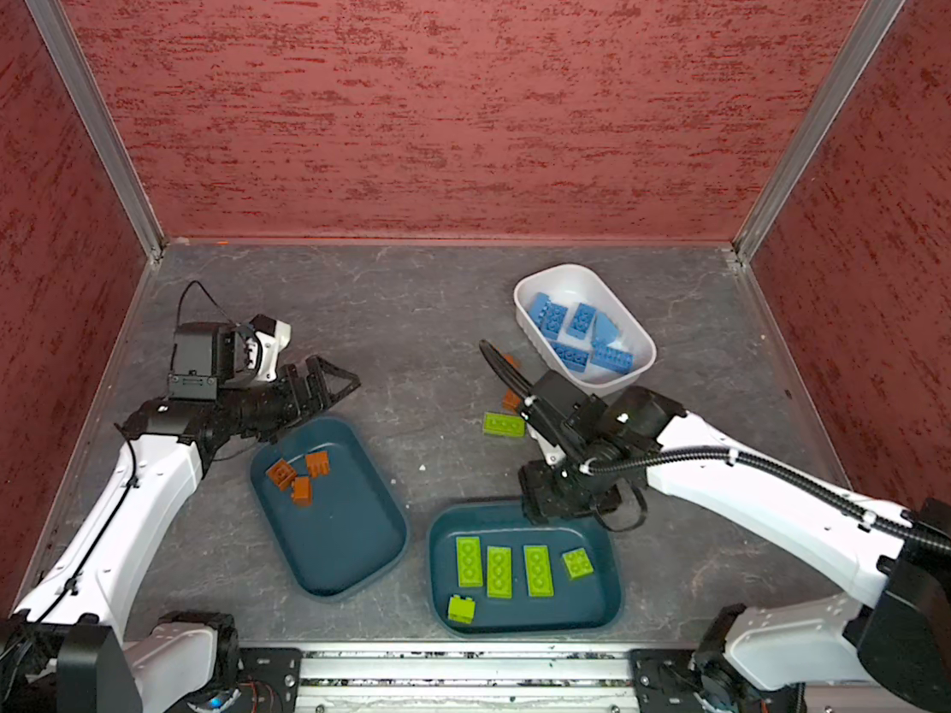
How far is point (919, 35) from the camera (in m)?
0.864
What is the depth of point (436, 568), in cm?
83.2
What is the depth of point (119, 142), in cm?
110.2
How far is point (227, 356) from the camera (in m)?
0.668
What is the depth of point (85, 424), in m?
1.031
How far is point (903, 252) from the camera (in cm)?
88.0
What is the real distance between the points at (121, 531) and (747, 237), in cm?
121.4
